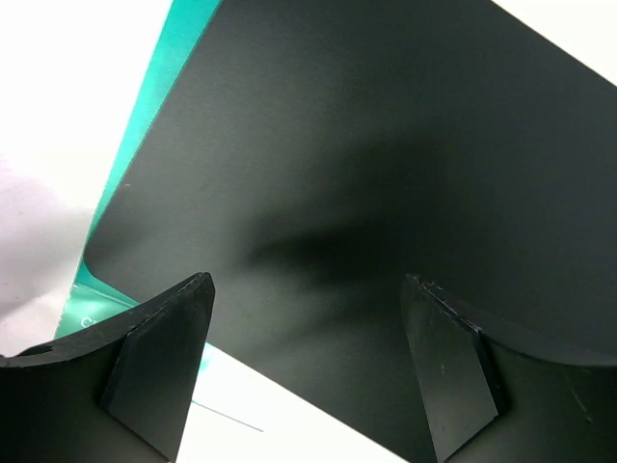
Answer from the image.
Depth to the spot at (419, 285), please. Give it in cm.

around 12.6 cm

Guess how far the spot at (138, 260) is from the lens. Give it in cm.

around 19.8 cm

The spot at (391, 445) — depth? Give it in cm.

around 20.9 cm

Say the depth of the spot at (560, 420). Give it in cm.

around 5.6 cm

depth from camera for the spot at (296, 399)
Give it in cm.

around 20.5 cm

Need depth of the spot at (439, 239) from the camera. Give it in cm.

around 19.4 cm

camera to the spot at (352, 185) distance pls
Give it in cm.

around 19.1 cm

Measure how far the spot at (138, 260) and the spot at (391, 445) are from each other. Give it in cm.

around 17.1 cm

